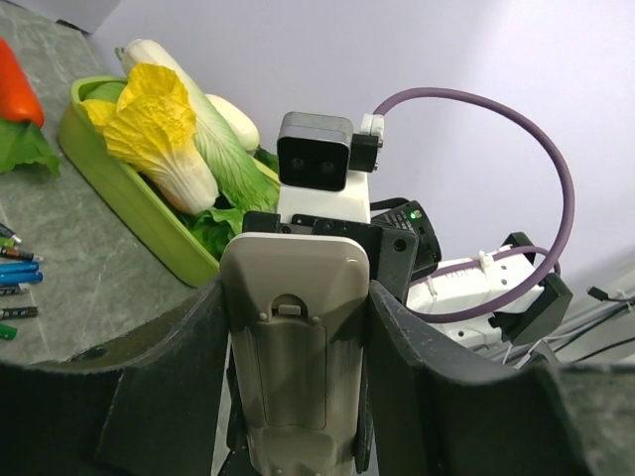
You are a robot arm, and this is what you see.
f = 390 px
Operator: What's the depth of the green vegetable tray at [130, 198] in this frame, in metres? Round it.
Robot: 0.51
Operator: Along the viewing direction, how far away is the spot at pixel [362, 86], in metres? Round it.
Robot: 0.72
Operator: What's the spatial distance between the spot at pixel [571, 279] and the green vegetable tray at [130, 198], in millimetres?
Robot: 794
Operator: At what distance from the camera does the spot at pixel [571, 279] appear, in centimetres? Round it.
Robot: 75
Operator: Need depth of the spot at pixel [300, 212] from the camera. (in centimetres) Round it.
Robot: 24
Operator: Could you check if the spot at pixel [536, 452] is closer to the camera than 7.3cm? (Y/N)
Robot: Y
